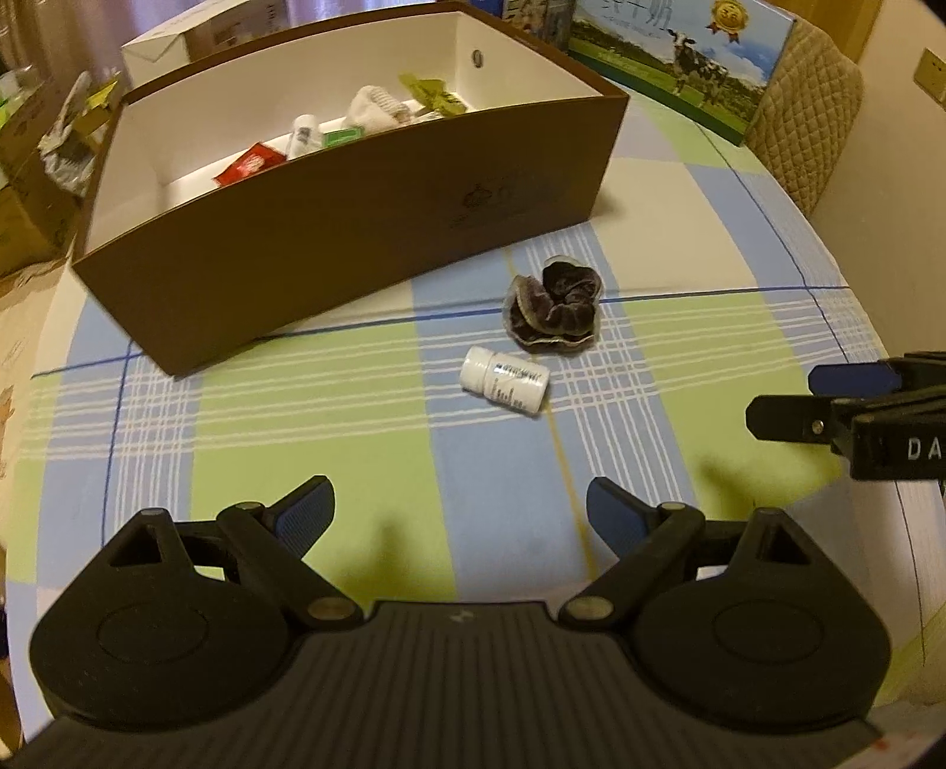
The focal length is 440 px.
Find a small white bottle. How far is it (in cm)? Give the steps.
Position in the image: (517, 383)
Edges: (462, 364), (545, 393)
Size in pixels = √((545 - 462)² + (393 - 364)²) = 88 px
Real size ≈ 4.8 cm
Distance from the camera = focal length · real size / size in pixels = 440 · 4.8 / 88 = 24.0 cm
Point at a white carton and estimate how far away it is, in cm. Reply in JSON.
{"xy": [205, 38], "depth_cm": 30.8}
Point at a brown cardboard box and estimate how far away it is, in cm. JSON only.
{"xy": [198, 271], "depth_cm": 19.5}
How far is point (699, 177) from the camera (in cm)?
38.0
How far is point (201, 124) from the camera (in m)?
0.31
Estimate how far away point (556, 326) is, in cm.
25.1
